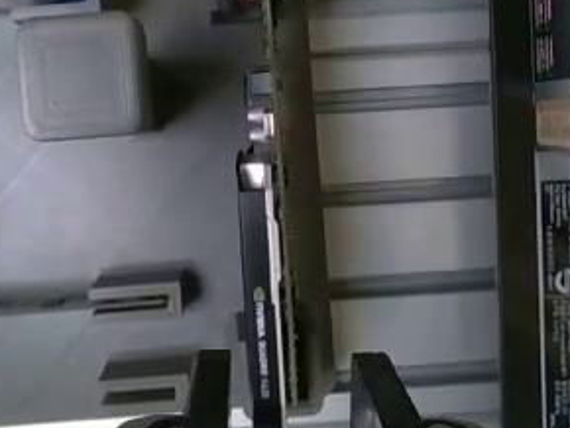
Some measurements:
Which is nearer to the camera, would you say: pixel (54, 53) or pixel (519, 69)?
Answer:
pixel (54, 53)
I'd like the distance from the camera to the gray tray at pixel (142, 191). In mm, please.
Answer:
roughly 314 millimetres
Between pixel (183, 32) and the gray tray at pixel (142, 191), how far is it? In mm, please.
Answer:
roughly 67 millimetres
